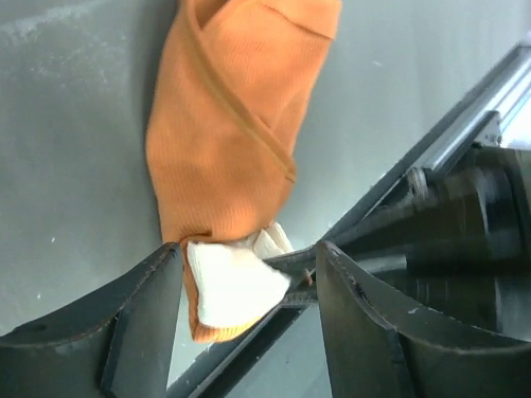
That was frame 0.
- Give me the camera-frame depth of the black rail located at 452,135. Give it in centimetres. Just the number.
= 44.0
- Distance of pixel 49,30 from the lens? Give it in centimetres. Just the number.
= 14.3
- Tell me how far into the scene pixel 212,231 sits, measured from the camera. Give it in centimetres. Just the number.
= 18.9
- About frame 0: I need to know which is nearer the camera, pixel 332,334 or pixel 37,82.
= pixel 332,334
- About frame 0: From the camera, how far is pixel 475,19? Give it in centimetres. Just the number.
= 43.5
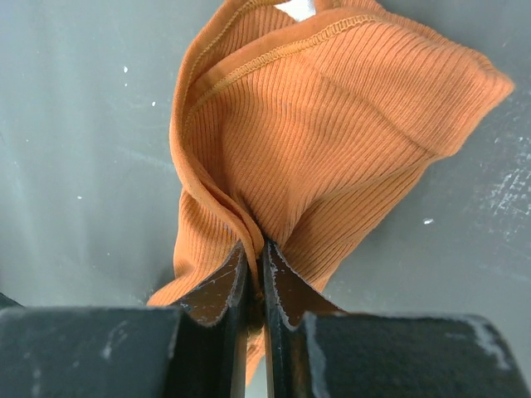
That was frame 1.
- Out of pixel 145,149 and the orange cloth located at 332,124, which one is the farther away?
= pixel 145,149
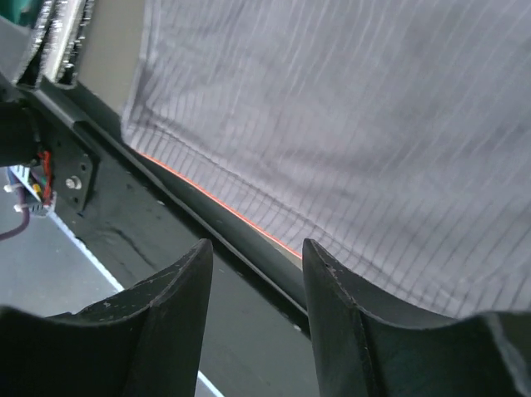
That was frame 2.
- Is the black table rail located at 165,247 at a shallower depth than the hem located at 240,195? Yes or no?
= no
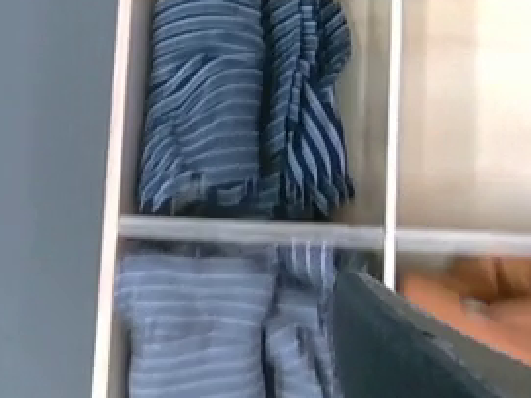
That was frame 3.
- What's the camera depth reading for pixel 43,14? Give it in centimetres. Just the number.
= 38.4
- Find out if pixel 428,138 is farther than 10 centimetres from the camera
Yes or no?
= yes
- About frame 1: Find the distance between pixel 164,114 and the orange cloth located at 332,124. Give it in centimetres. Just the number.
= 8.3
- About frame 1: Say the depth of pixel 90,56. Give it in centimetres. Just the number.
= 16.0
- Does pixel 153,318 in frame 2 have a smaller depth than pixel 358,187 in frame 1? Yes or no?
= yes
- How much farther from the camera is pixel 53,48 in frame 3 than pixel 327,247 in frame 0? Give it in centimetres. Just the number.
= 24.5
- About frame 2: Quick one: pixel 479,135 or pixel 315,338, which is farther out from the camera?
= pixel 479,135
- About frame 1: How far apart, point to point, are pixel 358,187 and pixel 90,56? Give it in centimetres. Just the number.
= 14.5
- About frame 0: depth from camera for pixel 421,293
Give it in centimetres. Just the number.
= 15.4
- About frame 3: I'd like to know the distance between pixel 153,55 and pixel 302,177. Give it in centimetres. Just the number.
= 8.4
